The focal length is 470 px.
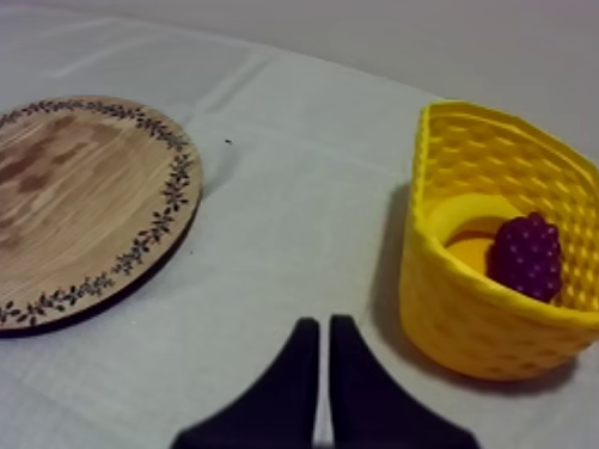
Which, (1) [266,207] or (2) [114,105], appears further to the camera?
(2) [114,105]

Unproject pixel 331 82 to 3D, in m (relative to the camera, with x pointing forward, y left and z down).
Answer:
(0.589, -0.040, -0.186)

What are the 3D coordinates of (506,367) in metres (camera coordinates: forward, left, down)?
(0.282, -0.138, 0.097)

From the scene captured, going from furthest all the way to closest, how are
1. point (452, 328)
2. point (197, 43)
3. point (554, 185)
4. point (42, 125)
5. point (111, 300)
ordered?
point (197, 43) > point (42, 125) > point (554, 185) > point (111, 300) > point (452, 328)

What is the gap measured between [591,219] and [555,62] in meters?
0.31

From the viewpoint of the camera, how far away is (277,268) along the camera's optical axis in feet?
1.18

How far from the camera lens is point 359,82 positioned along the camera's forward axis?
1.978 feet

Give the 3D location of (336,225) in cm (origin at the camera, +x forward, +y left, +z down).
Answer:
(40.2, -3.2, 0.1)

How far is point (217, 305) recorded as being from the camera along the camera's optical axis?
32.6cm

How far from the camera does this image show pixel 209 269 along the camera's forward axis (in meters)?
0.35

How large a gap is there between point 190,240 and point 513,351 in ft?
0.83

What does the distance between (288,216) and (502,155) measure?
203 mm

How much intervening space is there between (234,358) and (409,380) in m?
0.12

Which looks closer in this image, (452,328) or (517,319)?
(517,319)

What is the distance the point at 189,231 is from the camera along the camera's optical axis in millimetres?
373

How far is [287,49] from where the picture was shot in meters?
0.65

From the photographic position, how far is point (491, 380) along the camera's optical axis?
0.31 meters

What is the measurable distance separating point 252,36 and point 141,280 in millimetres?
461

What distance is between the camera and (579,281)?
335mm

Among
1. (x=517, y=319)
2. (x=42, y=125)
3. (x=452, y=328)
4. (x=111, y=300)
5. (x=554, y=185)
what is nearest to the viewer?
(x=517, y=319)

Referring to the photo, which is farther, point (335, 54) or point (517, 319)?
point (335, 54)

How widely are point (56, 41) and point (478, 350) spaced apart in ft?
2.26

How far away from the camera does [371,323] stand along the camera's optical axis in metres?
0.33
